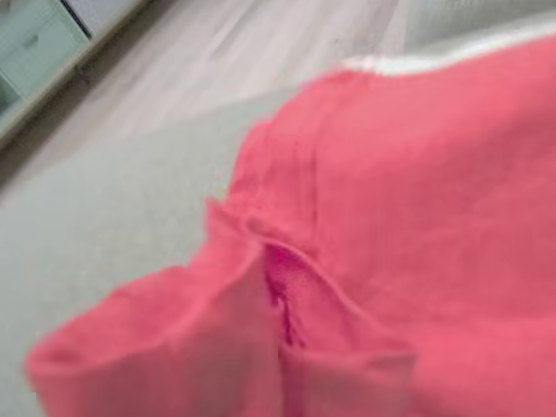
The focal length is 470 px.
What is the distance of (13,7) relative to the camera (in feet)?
6.458

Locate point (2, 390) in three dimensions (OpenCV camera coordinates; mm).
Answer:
(-143, 93, 227)

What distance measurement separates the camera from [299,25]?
5.159 ft

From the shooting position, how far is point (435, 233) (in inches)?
4.31

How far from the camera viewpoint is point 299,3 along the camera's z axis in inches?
67.79

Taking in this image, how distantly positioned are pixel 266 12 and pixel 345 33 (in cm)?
57.1

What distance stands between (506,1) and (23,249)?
426mm

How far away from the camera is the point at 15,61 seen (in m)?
1.952

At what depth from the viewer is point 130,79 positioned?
207.7 cm

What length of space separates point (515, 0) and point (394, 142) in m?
0.352

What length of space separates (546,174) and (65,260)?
0.905 ft

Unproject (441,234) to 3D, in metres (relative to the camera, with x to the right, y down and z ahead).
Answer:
(0.038, 0.006, 0.109)

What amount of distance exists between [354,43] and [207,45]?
2.581ft

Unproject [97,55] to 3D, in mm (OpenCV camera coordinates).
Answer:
(-999, -837, 2744)

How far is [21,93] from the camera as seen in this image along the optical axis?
1956mm

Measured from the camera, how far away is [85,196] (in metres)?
0.370

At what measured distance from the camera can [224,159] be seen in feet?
0.967
